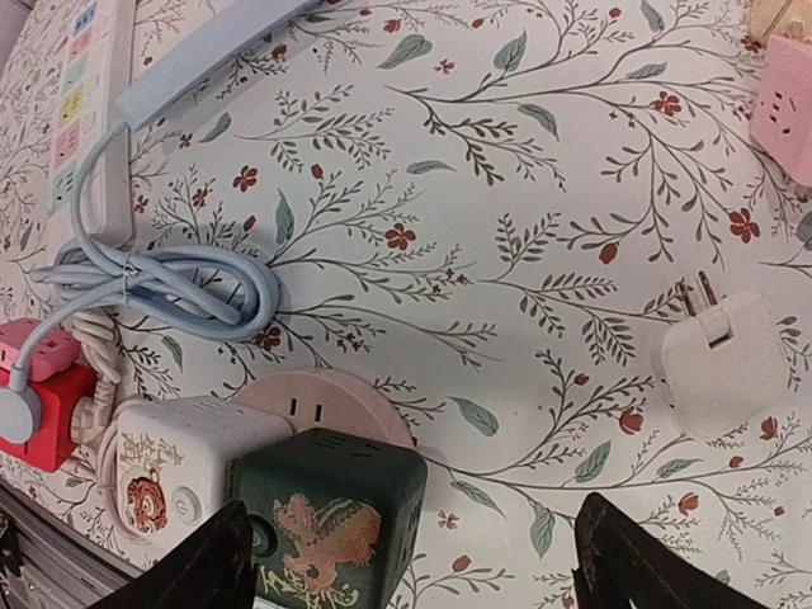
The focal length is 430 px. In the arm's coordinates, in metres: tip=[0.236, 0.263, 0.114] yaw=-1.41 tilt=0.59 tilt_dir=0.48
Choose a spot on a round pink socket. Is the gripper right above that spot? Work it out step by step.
Round pink socket: at (334, 400)
Where the gripper would land: (458, 442)
Offset right in the image ~ -0.051 m
Offset up in the image ~ 0.022 m
Image right, in the arm's axes = (cos(yaw), sin(yaw)) = (cos(-1.41), sin(-1.41)) = (0.160, -0.987)
Image up, in the arm's axes = (-sin(yaw), cos(yaw)) = (0.987, 0.160)
Move = offset right * image right + offset up * image up = -0.051 * (0.160, -0.987) + 0.022 * (0.987, 0.160) = (0.014, 0.054) m
Target = tip + move = (0.236, 0.263) + (0.014, 0.054) = (0.250, 0.317) m
Length of the move = sqrt(0.014**2 + 0.054**2) = 0.056 m
Lined up (within 0.02 m)? 0.056 >= 0.02, so no
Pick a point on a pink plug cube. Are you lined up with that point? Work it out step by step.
Pink plug cube: at (57, 352)
Where the gripper would land: (458, 442)
Offset right in the image ~ -0.250 m
Offset up in the image ~ 0.041 m
Image right, in the arm's axes = (cos(yaw), sin(yaw)) = (cos(-1.41), sin(-1.41)) = (0.160, -0.987)
Image up, in the arm's axes = (-sin(yaw), cos(yaw)) = (0.987, 0.160)
Move = offset right * image right + offset up * image up = -0.250 * (0.160, -0.987) + 0.041 * (0.987, 0.160) = (0.000, 0.253) m
Target = tip + move = (0.236, 0.263) + (0.000, 0.253) = (0.236, 0.516) m
Length of the move = sqrt(0.000**2 + 0.253**2) = 0.253 m
Lined up (within 0.02 m)? 0.253 >= 0.02, so no
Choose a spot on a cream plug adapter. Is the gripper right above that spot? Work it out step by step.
Cream plug adapter: at (720, 362)
Where the gripper would land: (458, 442)
Offset right in the image ~ 0.123 m
Offset up in the image ~ 0.031 m
Image right, in the arm's axes = (cos(yaw), sin(yaw)) = (cos(-1.41), sin(-1.41)) = (0.160, -0.987)
Image up, in the arm's axes = (-sin(yaw), cos(yaw)) = (0.987, 0.160)
Move = offset right * image right + offset up * image up = 0.123 * (0.160, -0.987) + 0.031 * (0.987, 0.160) = (0.050, -0.116) m
Target = tip + move = (0.236, 0.263) + (0.050, -0.116) = (0.286, 0.147) m
Length of the move = sqrt(0.050**2 + (-0.116)**2) = 0.126 m
Lined up (within 0.02 m)? 0.126 >= 0.02, so no
